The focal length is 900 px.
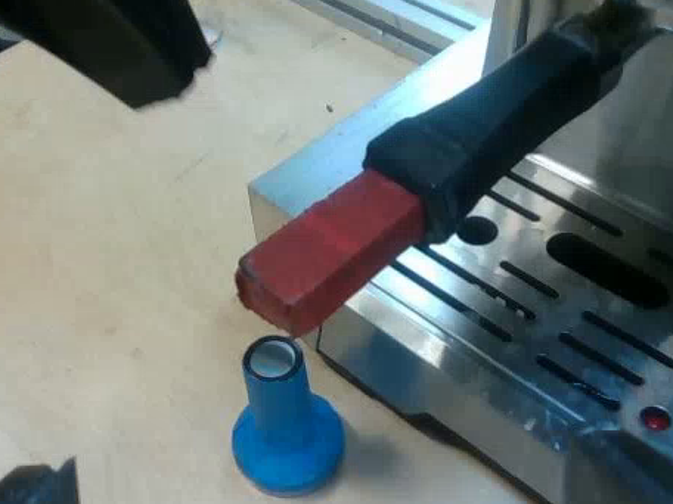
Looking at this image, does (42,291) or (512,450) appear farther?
(42,291)

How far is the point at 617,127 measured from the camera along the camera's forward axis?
405 millimetres

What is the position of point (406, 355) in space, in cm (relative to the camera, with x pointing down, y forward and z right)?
(4.4, 37.9, 3.0)

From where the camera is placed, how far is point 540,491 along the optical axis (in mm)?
360

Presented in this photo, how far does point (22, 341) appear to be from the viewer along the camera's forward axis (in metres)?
0.455

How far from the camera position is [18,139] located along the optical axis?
22.44 inches

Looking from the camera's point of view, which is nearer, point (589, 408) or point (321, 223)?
point (321, 223)

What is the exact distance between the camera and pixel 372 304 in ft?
1.286

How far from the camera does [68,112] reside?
1.925 feet

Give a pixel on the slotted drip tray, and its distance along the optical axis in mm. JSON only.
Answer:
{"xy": [585, 283], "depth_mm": 389}

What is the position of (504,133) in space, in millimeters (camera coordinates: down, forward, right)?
(-31, 243, 44)

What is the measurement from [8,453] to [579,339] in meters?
0.259

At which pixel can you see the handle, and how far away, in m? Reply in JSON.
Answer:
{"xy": [487, 121], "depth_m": 0.244}

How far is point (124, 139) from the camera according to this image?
0.563m

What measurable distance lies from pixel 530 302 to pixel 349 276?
18.3 cm

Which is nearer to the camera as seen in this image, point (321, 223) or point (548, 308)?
point (321, 223)

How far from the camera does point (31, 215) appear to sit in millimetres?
520

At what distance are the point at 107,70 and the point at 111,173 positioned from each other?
334mm

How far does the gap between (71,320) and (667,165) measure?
29.5 cm
